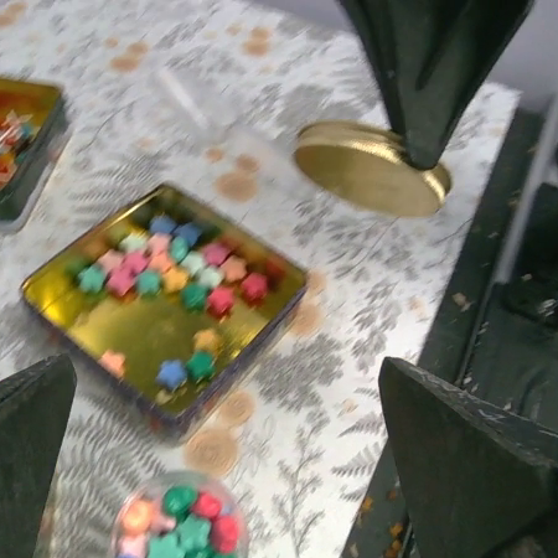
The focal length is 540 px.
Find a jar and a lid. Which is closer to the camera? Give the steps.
Jar: pixel (179, 546), depth ≈ 32.8 cm
Lid: pixel (371, 168), depth ≈ 25.2 cm
Comparison: 25.2 < 32.8
Closer: lid
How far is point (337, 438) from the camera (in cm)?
41.3
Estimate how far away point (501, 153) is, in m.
0.641
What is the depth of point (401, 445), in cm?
12.8
